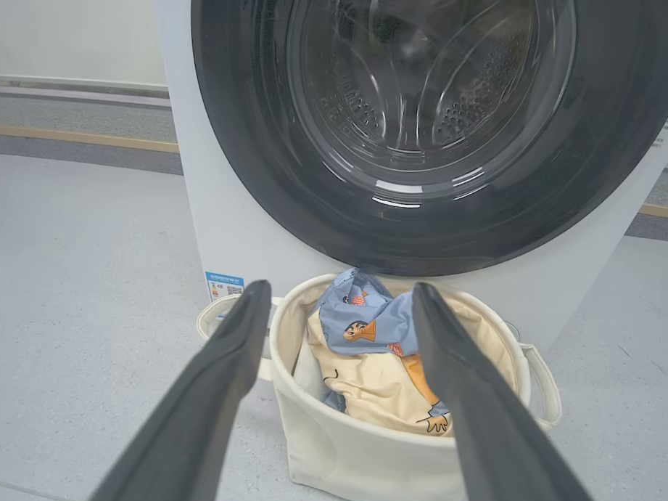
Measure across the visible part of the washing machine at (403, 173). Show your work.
Physical span ~ 60.4 cm
Opposite edges: (184, 173), (659, 173)
Span in the image = 659 - 184 = 475 px
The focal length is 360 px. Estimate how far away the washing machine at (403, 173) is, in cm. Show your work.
Depth = focal length * physical span / span in the image = 360 * 60.4 / 475 = 45.8 cm
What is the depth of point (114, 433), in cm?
53.5
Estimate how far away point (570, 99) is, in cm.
36.4
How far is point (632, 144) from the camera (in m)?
0.358
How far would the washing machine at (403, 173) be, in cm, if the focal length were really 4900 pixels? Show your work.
Depth = focal length * physical span / span in the image = 4900 * 60.4 / 475 = 623.1 cm
